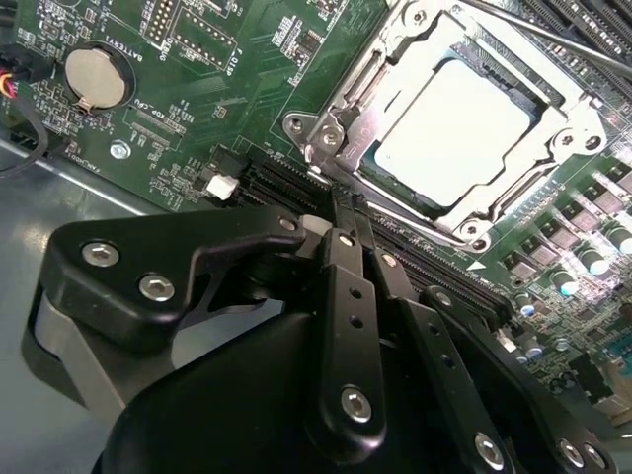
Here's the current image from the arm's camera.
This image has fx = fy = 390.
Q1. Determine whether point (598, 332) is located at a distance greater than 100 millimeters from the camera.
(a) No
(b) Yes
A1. b

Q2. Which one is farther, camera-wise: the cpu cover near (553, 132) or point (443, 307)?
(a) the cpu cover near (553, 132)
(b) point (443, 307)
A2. a

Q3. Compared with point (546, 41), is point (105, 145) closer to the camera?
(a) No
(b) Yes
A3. a

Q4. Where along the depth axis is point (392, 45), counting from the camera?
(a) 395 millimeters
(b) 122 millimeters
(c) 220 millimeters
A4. b

